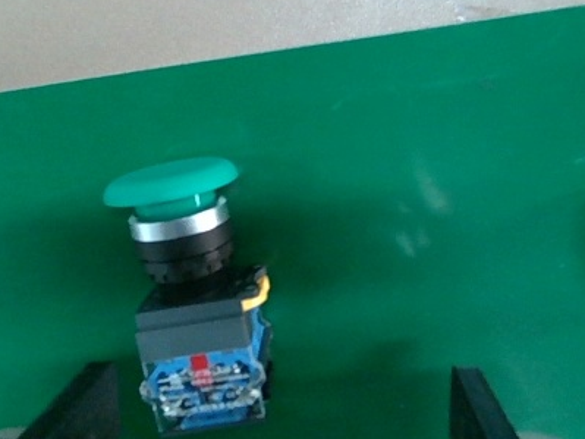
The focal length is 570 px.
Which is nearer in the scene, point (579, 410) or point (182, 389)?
point (182, 389)

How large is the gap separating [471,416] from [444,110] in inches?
3.51

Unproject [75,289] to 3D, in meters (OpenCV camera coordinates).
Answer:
(-0.070, 0.022, 0.190)

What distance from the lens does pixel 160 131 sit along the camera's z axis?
0.18m

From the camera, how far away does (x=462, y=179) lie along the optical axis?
17.5 centimetres

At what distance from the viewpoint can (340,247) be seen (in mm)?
182

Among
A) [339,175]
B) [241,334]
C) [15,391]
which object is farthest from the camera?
[15,391]

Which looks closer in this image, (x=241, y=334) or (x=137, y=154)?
(x=241, y=334)

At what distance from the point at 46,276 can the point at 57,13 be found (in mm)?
124

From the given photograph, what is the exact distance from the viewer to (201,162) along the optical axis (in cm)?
17.5

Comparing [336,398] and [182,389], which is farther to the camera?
[336,398]

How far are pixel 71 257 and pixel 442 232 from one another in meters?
0.12

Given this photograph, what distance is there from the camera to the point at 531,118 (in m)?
0.17

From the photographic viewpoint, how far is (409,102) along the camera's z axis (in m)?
0.17

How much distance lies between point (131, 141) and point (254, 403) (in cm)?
8.7

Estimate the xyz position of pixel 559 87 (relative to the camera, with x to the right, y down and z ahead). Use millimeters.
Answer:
(82, -41, 168)

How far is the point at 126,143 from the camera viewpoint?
0.589 ft

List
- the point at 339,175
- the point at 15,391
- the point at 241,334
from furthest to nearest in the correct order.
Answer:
the point at 15,391
the point at 339,175
the point at 241,334

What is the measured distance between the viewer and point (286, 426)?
195 mm

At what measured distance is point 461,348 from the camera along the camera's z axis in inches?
7.31

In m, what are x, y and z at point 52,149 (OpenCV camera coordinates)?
(-0.075, -0.022, 0.181)

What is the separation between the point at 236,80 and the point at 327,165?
0.126 feet

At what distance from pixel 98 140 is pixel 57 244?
0.120 feet
